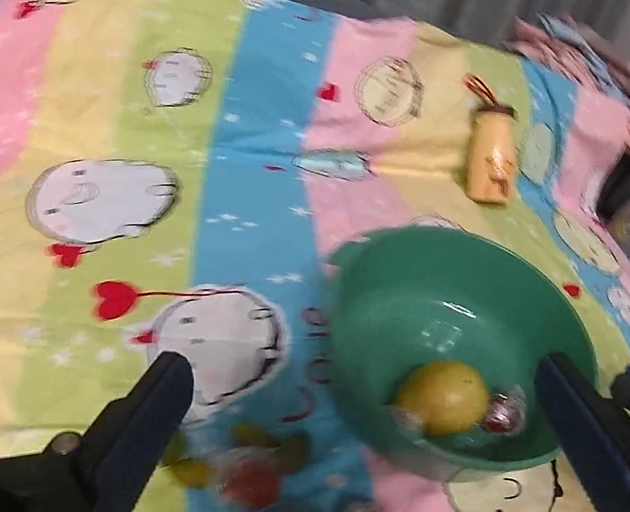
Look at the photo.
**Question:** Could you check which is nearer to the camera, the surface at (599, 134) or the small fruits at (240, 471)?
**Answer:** small fruits at (240, 471)

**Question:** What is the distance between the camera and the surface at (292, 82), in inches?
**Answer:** 18.8

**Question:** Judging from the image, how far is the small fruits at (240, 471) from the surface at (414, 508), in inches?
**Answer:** 4.6

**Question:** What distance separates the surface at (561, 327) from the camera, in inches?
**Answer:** 11.3

